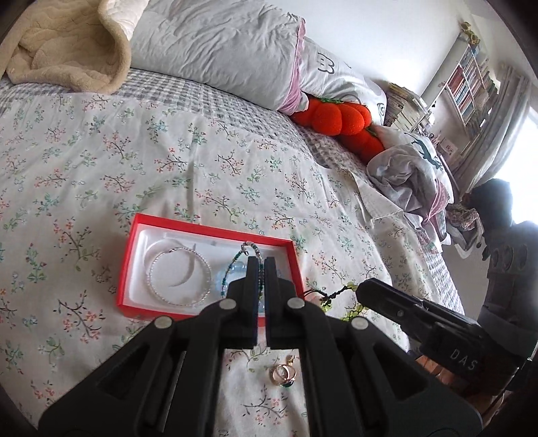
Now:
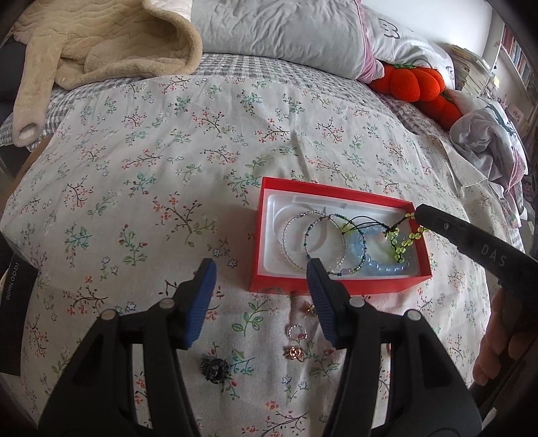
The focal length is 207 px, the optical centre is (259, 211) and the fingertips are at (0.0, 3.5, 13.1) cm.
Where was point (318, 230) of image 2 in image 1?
[186, 265]
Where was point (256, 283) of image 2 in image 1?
[124, 311]
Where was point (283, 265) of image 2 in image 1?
[149, 296]
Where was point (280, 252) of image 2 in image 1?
[147, 284]
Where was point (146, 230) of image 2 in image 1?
[46, 251]
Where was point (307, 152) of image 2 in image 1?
[198, 184]
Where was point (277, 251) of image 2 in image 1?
[145, 283]
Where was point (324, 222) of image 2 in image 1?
[192, 258]
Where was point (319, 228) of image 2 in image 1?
[187, 264]
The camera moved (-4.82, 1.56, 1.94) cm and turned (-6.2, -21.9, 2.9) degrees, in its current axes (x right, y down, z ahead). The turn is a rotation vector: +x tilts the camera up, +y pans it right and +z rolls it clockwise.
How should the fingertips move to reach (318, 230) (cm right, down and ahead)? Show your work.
In image 1: (186, 265)
Lens distortion: too large to triangulate
Depth ≈ 18.6 cm
Right of the camera ≈ 5.5 cm
Down from the camera ≈ 1.7 cm
From the fingertips = (right, down, depth) − fingertips = (5.5, 1.7, 18.6) − (0.0, 3.5, 13.1) = (5.5, -1.8, 5.5) cm
Would the fingertips close on that exact spot? no
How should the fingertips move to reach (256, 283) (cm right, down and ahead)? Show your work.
In image 1: (124, 311)
Lens distortion: too large to triangulate
Depth ≈ 15.2 cm
Right of the camera ≈ -0.2 cm
Down from the camera ≈ 5.5 cm
From the fingertips = (right, down, depth) − fingertips = (-0.2, 5.5, 15.2) − (0.0, 3.5, 13.1) = (-0.2, 2.0, 2.1) cm
Would the fingertips close on that exact spot? no
